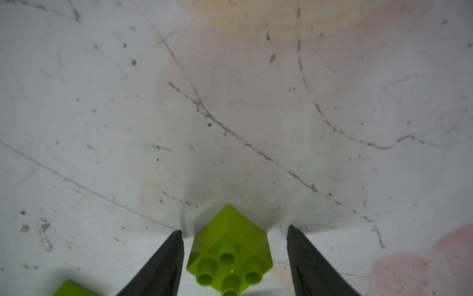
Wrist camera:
fingertip distance (the green brick at 229,246): 21 mm
